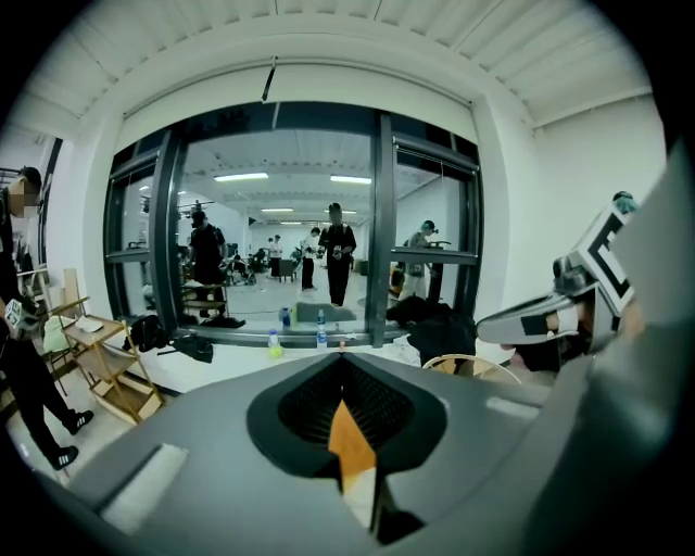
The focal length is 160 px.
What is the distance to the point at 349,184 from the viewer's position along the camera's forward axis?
4131 mm

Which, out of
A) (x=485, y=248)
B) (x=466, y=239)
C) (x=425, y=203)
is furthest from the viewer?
(x=425, y=203)

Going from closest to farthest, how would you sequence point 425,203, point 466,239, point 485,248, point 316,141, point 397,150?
point 397,150 < point 485,248 < point 466,239 < point 316,141 < point 425,203

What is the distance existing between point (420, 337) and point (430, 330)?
0.082 meters

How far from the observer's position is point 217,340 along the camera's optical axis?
0.982 metres

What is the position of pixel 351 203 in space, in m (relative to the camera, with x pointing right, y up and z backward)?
(0.205, 2.433, -5.114)

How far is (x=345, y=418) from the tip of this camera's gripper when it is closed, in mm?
668

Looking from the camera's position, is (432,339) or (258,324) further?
(258,324)

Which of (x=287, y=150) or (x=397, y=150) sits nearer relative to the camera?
(x=397, y=150)

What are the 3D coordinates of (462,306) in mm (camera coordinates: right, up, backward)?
(1109, -278, -1353)

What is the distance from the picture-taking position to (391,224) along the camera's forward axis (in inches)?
38.86

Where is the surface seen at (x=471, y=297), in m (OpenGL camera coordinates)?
(1.130, -0.174, -1.246)

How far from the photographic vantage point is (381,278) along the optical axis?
1.035 m

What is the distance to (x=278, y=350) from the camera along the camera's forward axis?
0.789 metres

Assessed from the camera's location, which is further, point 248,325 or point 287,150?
point 287,150

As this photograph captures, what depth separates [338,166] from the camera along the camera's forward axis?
3.086 m

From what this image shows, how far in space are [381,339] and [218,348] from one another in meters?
1.162

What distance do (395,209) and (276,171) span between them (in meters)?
3.233

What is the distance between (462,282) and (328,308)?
1.314 metres

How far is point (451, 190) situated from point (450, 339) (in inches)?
55.10

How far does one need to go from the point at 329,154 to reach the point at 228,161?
2015mm

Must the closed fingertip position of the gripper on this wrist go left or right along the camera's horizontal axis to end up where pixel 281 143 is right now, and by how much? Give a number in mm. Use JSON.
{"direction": "left", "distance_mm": 1064}

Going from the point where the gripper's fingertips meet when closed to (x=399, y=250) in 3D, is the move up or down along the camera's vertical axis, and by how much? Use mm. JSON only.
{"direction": "up", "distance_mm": 234}

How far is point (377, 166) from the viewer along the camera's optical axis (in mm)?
987

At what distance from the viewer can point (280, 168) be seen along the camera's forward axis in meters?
2.958

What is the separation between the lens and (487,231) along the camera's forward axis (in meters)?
1.082

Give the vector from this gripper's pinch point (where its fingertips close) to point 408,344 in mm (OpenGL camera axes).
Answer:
(421, -400, -907)
